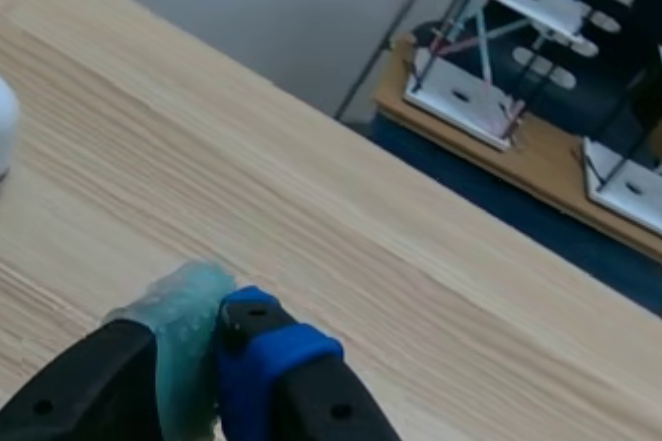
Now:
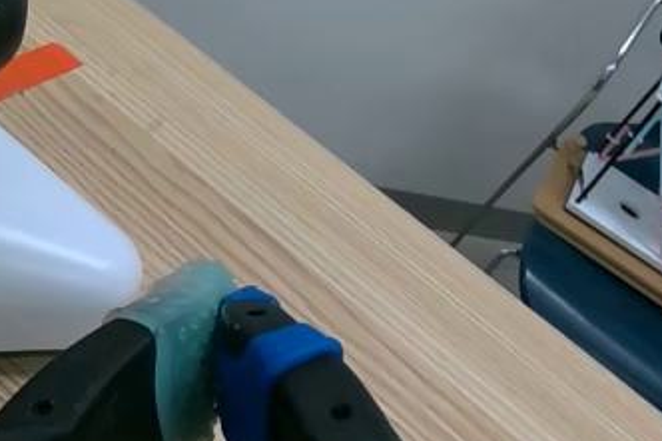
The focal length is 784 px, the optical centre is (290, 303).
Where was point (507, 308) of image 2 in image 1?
[344, 138]
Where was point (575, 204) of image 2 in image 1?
[412, 94]
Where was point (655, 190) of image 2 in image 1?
[480, 75]
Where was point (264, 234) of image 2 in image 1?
[122, 92]
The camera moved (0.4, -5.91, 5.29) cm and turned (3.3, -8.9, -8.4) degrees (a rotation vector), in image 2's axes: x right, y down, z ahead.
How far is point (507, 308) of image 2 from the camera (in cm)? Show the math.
Same point in image 1: (344, 138)
Lens distortion: small
Without the rotation = (344, 138) rotated by (-3.3, 8.9, 8.4) degrees = (488, 200)
Disparity in y = 200 − 308 = -108 px
Pixels from centre = 200 − 303 = -103 px
Depth = (focal length × move down − pixels from centre × move ahead) / disparity = (784 × (-5.91) − (-103) × 5.29) / (-108) = (-4633.44 − (-544.87)) / (-108) = -4088.57 / (-108) = 37.9 cm
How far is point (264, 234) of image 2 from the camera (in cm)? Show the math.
Same point in image 1: (122, 92)
Lens distortion: small
Without the rotation = (122, 92) rotated by (-3.3, 8.9, 8.4) degrees = (275, 130)
Disparity in y = 130 − 234 = -104 px
Pixels from centre = 130 − 303 = -173 px
Depth = (focal length × move down − pixels from centre × move ahead) / disparity = (784 × (-5.91) − (-173) × 5.29) / (-104) = (-4633.44 − (-915.17)) / (-104) = -3718.27 / (-104) = 35.8 cm
